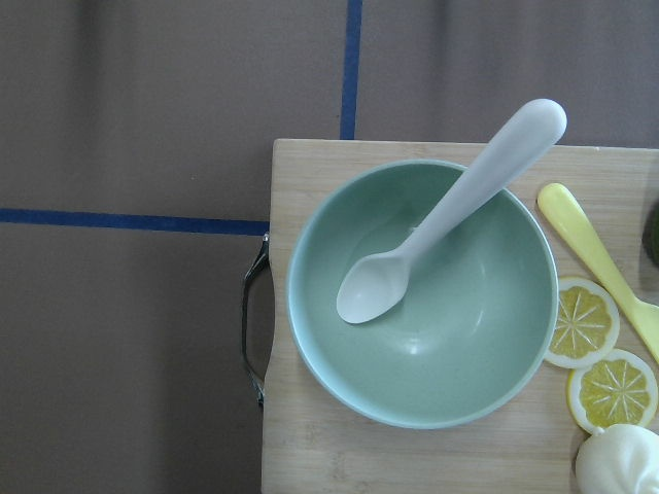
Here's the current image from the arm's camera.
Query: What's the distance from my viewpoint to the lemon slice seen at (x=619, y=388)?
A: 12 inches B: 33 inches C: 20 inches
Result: A: 12 inches
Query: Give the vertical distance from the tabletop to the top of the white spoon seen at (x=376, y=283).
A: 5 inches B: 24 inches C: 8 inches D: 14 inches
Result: A: 5 inches
